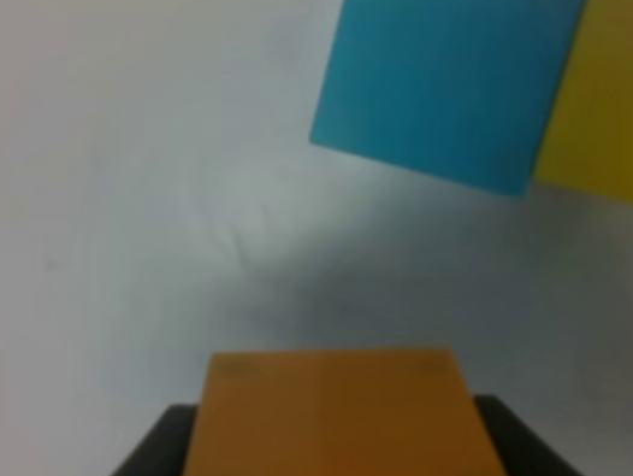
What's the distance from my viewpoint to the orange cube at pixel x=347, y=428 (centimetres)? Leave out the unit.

10.2

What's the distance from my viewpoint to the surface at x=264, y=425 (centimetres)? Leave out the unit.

10.3

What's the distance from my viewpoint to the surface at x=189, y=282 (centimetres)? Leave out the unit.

18.3

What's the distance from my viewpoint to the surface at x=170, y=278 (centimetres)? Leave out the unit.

18.4

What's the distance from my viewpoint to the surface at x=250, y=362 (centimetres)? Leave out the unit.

11.9

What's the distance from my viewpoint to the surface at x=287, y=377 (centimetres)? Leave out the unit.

11.4

